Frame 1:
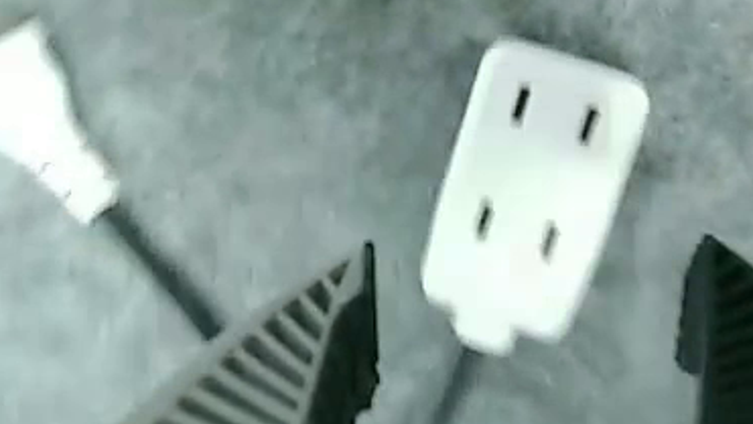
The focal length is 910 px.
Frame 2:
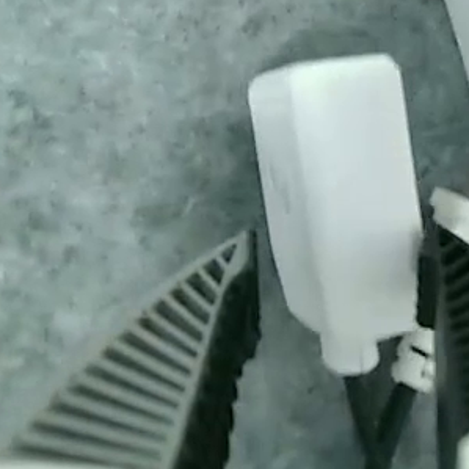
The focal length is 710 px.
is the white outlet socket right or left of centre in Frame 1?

right

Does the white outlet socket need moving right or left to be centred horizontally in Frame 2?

left

